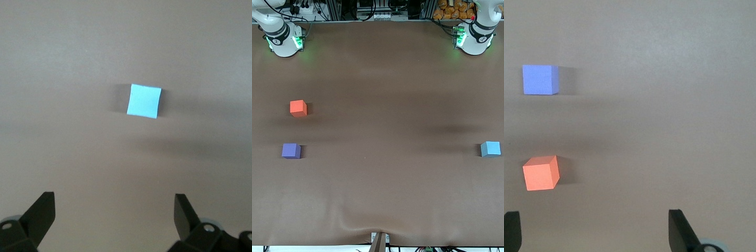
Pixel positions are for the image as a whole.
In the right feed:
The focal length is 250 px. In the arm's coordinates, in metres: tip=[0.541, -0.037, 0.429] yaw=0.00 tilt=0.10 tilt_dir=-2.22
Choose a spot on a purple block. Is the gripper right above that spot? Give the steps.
Purple block: at (540, 80)
Going straight down, the gripper lands at: (616, 112)
Offset right in the image ≈ -0.153 m
Offset up in the image ≈ 0.077 m
Image right, in the arm's axes = (cos(yaw), sin(yaw)) = (cos(0.00), sin(0.00)) = (1.000, 0.000)
Image up, in the arm's axes = (-sin(yaw), cos(yaw)) = (0.000, 1.000)
Move = offset right · image right + offset up · image up = -0.153 · (1.000, 0.000) + 0.077 · (0.000, 1.000) = (-0.153, 0.077) m
Goal = tip + move = (0.541, -0.037) + (-0.153, 0.077) = (0.388, 0.040) m
Length of the move = √((-0.153)² + 0.077²) = 0.171 m
Lined up (within 0.02 m)? 0.171 ≥ 0.02, so no
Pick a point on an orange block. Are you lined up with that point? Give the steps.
Orange block: at (540, 173)
Going straight down, the gripper lands at: (616, 112)
Offset right in the image ≈ -0.170 m
Offset up in the image ≈ -0.129 m
Image right, in the arm's axes = (cos(yaw), sin(yaw)) = (cos(0.00), sin(0.00)) = (1.000, 0.000)
Image up, in the arm's axes = (-sin(yaw), cos(yaw)) = (0.000, 1.000)
Move = offset right · image right + offset up · image up = -0.170 · (1.000, 0.000) + (-0.129) · (0.000, 1.000) = (-0.170, -0.129) m
Goal = tip + move = (0.541, -0.037) + (-0.170, -0.129) = (0.371, -0.166) m
Length of the move = √((-0.170)² + (-0.129)²) = 0.213 m
Lined up (within 0.02 m)? 0.213 ≥ 0.02, so no
